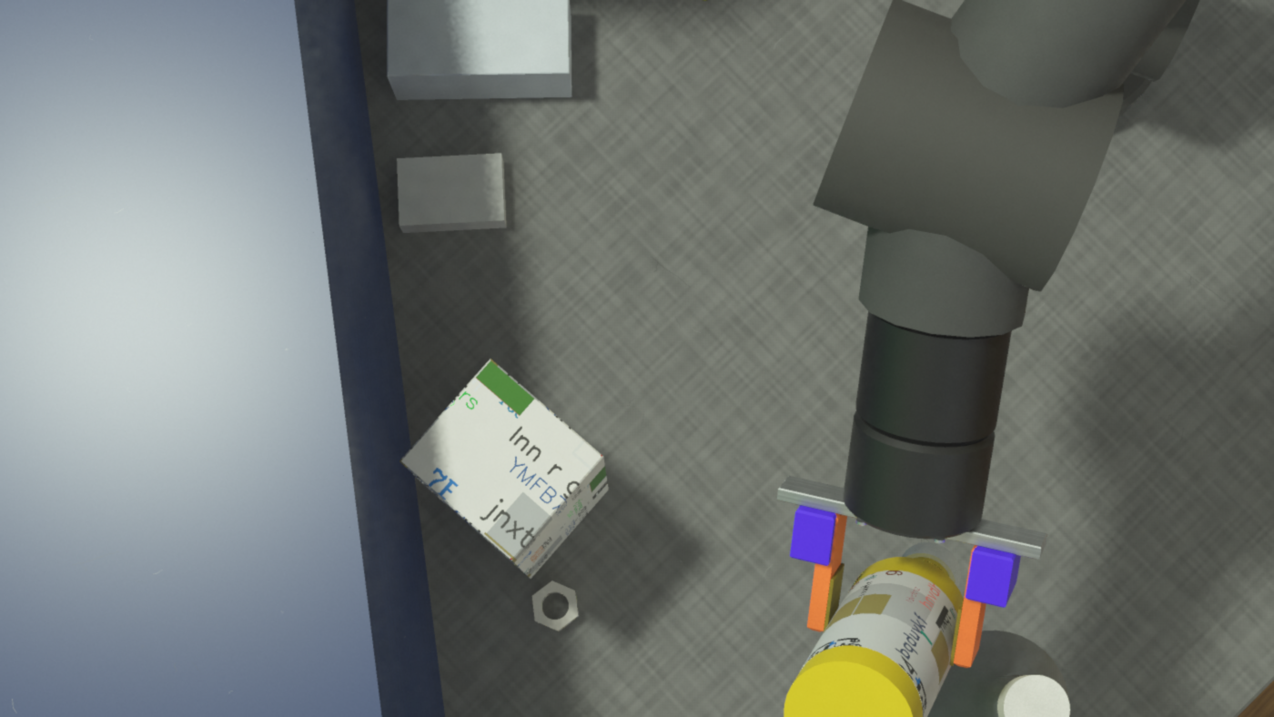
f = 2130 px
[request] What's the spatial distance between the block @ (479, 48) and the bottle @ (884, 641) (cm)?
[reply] 52 centimetres.
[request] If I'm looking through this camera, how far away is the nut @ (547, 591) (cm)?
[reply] 126 centimetres.
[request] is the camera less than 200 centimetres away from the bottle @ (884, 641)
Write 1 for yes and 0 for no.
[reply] 1
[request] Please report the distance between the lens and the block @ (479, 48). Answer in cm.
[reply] 126 centimetres.
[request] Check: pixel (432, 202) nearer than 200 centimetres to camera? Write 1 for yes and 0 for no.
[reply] 1
